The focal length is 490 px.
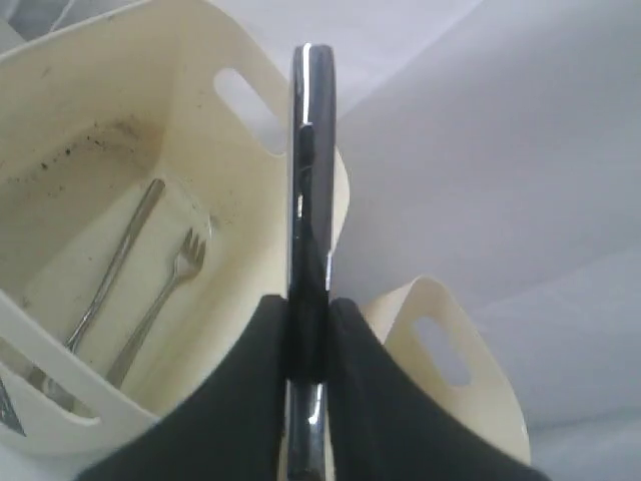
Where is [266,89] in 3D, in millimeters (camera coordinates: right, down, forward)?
(-40, -97, 374)

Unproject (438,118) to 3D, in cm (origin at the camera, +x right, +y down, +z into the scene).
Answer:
(9.7, -8.1, 40.6)

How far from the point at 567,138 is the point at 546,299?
0.158 metres

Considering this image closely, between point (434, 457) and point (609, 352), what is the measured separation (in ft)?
1.609

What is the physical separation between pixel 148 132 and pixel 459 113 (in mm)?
261

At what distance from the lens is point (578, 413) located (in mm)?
516

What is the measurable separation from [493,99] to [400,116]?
0.074 meters

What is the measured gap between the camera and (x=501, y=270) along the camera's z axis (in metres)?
0.457

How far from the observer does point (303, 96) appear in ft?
0.352

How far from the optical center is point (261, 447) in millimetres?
63

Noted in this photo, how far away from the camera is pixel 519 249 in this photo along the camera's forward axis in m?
0.439

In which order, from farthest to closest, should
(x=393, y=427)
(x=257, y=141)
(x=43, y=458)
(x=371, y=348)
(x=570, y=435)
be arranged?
(x=570, y=435) > (x=257, y=141) > (x=43, y=458) > (x=371, y=348) > (x=393, y=427)

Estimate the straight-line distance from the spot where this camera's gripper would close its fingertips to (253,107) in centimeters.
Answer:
31.4

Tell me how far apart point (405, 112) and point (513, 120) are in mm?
85

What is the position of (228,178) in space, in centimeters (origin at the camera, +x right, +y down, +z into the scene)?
(-8.1, -3.4, 43.9)

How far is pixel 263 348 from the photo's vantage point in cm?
8.7

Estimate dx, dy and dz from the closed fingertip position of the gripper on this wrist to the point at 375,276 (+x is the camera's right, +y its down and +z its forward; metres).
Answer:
(0.058, 0.029, 0.391)

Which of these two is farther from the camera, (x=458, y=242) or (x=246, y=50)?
(x=458, y=242)

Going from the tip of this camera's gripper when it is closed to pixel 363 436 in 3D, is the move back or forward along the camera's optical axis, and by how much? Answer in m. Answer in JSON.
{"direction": "back", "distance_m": 0.055}

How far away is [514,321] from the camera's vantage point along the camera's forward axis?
481 mm

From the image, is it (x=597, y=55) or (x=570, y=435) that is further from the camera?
(x=570, y=435)

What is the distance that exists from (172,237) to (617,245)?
14.72 inches

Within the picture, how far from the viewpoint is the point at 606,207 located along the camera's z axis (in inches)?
15.53

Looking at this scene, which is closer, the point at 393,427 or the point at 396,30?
the point at 393,427

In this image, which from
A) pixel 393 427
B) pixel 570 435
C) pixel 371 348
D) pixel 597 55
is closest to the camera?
pixel 393 427

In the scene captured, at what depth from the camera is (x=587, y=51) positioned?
1.126 feet

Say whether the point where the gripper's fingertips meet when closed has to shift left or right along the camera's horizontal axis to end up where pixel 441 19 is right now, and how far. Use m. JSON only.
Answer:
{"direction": "right", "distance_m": 0.091}
